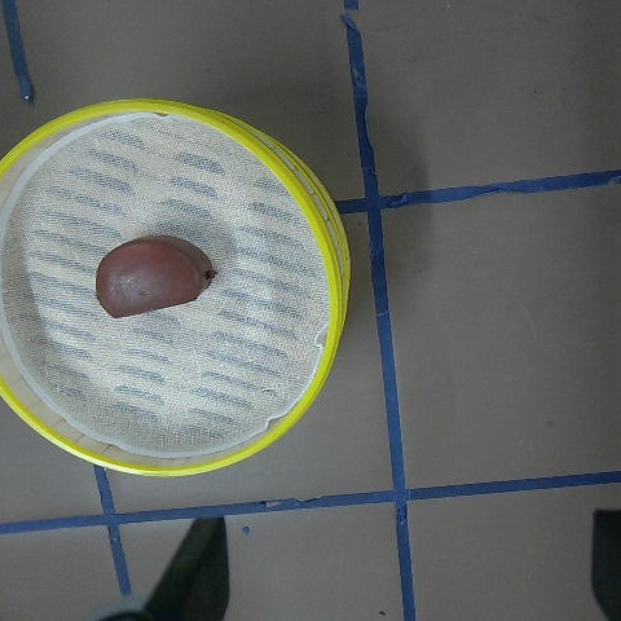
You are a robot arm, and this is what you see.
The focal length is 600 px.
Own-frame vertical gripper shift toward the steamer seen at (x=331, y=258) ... Up.
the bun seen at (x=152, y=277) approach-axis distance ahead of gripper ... 19.8 centimeters.
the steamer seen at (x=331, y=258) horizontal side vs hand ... Left.
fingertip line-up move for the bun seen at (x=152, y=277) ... Left 13.4 centimeters, then up 5.5 centimeters.
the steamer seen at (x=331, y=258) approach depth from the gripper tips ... 18.5 centimeters.
